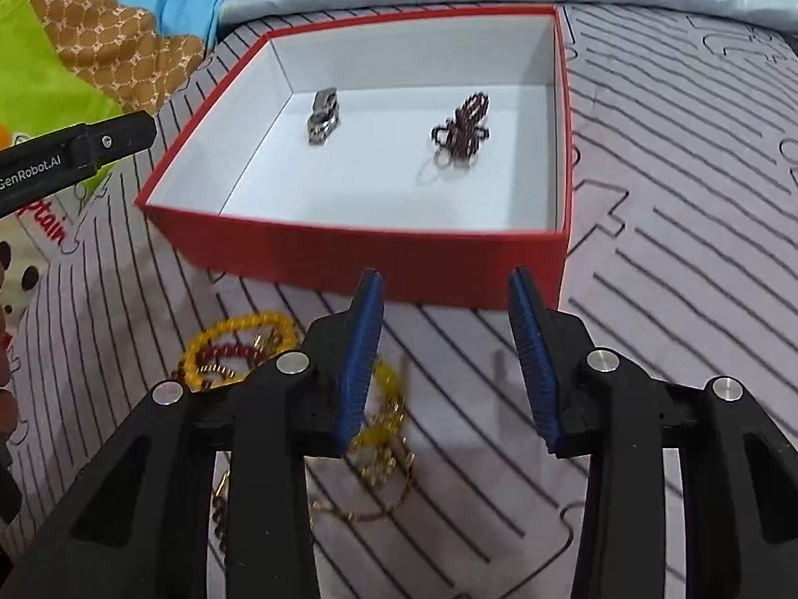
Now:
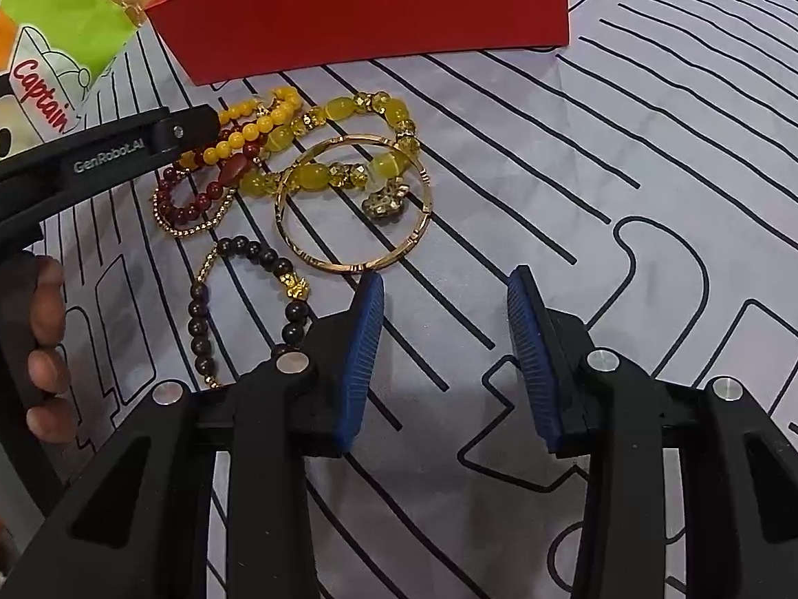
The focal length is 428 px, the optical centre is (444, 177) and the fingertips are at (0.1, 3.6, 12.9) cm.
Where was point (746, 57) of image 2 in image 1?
[734, 325]
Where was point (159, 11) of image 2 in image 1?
[150, 210]
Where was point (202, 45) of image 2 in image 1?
[197, 247]
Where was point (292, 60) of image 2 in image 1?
[288, 281]
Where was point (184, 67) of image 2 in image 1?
[178, 248]
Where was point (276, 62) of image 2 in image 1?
[272, 278]
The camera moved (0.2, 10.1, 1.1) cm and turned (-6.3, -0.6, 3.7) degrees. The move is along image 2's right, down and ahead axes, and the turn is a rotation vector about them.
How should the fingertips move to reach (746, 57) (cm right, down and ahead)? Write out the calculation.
Match in image 1: (734, 325)
Lens distortion: too large to triangulate
Depth ≈ 16.1 cm
Right of the camera ≈ 14.5 cm
Down from the camera ≈ -5.7 cm
Offset = (right, down, depth) − fingertips = (14.5, -5.7, 16.1) − (0.1, 3.6, 12.9) = (14.4, -9.3, 3.2) cm
Would closing now pinch that exact spot? no
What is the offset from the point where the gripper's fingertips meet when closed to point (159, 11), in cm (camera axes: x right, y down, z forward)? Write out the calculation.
Match in image 1: (150, 210)
Lens distortion: too large to triangulate
Depth ≈ 18.7 cm
Right of the camera ≈ -15.9 cm
Down from the camera ≈ -9.3 cm
Offset = (right, down, depth) − fingertips = (-15.9, -9.3, 18.7) − (0.1, 3.6, 12.9) = (-16.0, -12.9, 5.8) cm
Would closing now pinch that exact spot? no
